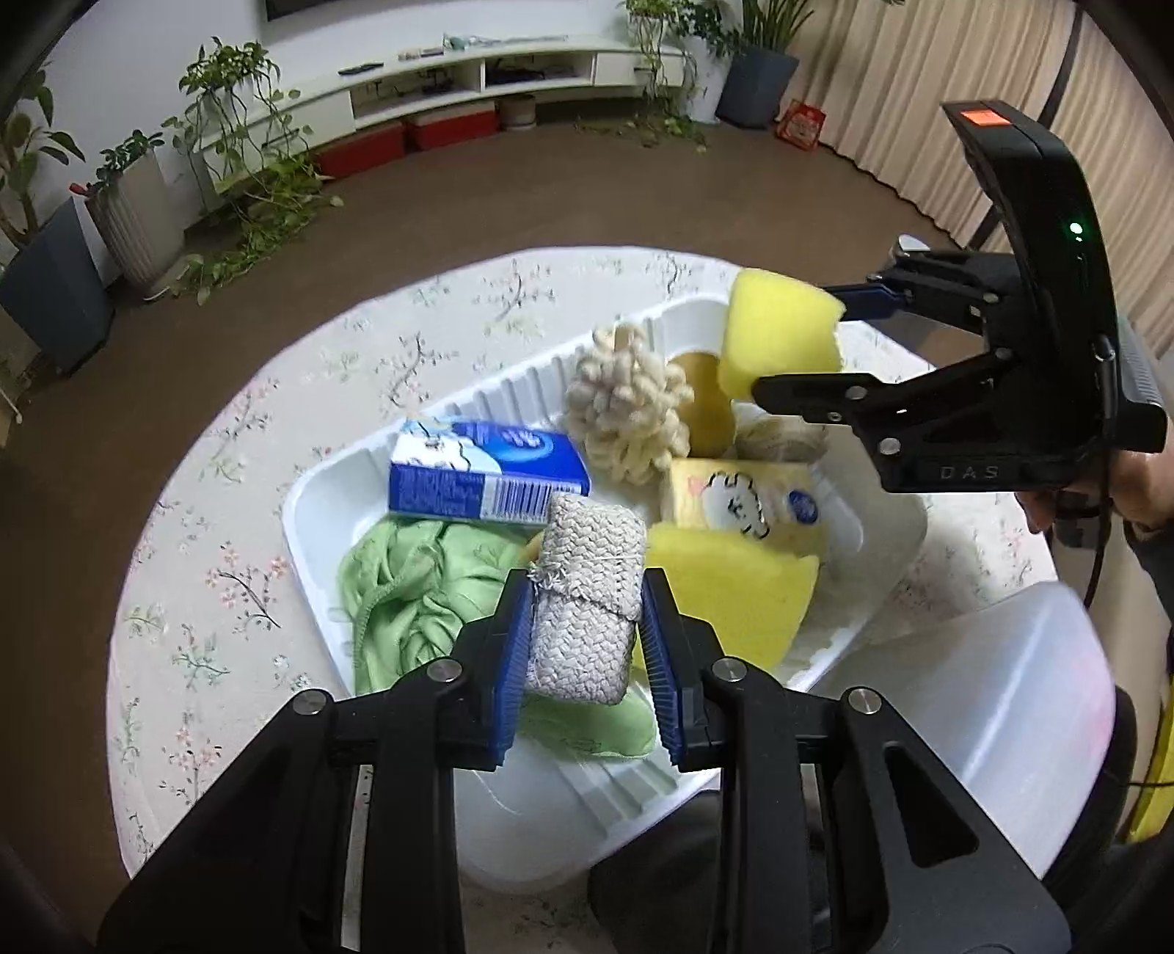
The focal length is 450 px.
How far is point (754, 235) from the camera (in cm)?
120.4
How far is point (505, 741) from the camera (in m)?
0.068
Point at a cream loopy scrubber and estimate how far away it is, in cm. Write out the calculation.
Pixel: (625, 395)
Opposite edges: (579, 359), (677, 457)
Span in the image = sqrt((677 - 579)^2 + (457 - 359)^2) = 139 px
True span: about 6.1 cm
Distance = focal length * true span / span in the image = 450 * 6.1 / 139 = 19.7 cm
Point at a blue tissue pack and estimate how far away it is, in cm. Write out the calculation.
Pixel: (458, 468)
Opposite edges: (390, 465), (588, 478)
Span in the image = sqrt((588 - 390)^2 + (478 - 465)^2) = 198 px
True span: about 7.2 cm
Distance = focal length * true span / span in the image = 450 * 7.2 / 198 = 16.4 cm
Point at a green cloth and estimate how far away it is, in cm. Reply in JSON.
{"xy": [413, 581], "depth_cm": 13.1}
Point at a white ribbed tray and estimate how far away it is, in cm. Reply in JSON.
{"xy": [540, 820], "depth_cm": 13.9}
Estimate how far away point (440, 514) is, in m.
0.158
